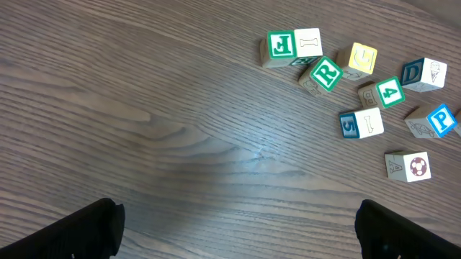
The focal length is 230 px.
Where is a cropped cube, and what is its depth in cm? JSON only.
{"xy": [425, 71], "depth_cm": 26.8}
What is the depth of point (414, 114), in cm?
29.1
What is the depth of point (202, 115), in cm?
26.1
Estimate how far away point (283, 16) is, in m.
0.28
